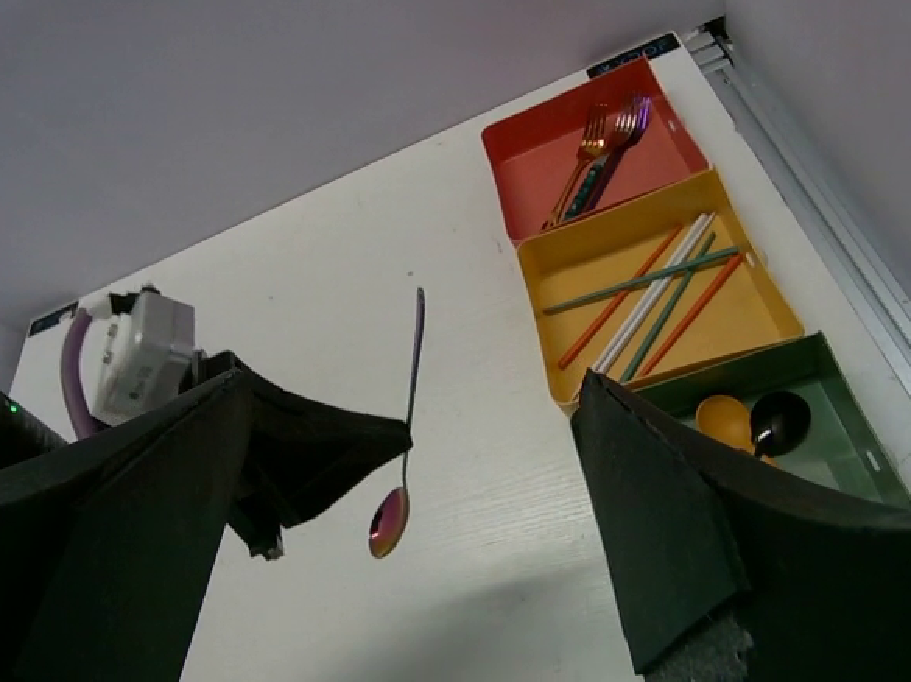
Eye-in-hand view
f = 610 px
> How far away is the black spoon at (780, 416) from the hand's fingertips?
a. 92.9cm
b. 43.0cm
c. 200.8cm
b
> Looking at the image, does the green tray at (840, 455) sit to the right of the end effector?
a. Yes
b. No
a
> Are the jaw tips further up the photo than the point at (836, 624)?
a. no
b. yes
b
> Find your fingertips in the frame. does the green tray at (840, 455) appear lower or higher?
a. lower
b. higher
a
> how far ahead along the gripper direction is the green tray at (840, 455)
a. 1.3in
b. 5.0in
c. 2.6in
b
